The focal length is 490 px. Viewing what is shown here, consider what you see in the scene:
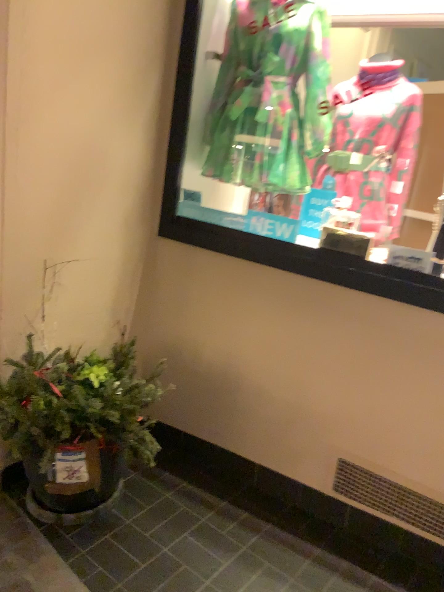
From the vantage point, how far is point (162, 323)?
7.48ft

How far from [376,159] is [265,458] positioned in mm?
1372

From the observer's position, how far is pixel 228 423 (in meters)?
2.15

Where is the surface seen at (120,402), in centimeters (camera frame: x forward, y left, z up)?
(171, 35, -40)

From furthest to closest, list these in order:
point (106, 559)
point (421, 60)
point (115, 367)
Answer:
point (421, 60)
point (115, 367)
point (106, 559)

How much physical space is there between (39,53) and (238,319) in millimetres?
1204

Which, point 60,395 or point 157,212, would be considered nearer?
point 60,395

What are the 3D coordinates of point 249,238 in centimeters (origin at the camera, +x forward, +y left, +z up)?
(196, -11, 21)

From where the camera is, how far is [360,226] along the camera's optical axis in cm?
215

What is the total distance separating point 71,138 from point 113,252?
49 cm

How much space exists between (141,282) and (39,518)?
1032 mm

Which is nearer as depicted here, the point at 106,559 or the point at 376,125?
the point at 106,559

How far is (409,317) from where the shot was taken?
1641mm

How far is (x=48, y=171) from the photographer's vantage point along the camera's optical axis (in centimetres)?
174

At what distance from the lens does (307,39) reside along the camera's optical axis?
190 cm

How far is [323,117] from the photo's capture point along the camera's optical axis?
2.03m

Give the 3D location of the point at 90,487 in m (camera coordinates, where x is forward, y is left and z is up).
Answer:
(1.79, 0.48, -0.73)

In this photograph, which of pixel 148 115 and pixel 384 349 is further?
pixel 148 115

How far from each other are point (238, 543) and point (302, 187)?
1411 mm

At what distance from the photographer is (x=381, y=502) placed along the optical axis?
1.80 m

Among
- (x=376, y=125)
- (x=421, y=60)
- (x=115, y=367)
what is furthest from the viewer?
(x=421, y=60)

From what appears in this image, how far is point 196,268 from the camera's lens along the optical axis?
83.6 inches

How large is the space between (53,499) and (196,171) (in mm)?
1459
